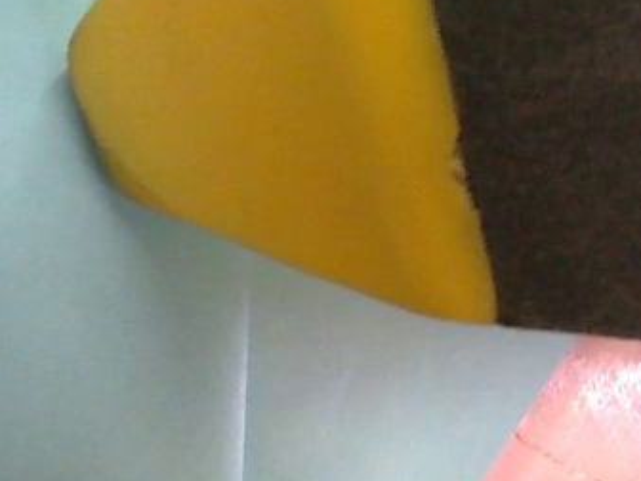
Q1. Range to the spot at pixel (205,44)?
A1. 53 mm

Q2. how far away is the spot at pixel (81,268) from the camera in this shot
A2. 74 mm

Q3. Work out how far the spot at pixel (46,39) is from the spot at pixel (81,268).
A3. 21 mm

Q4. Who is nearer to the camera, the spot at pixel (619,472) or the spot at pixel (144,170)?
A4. the spot at pixel (144,170)

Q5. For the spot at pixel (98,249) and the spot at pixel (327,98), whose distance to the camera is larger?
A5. the spot at pixel (98,249)

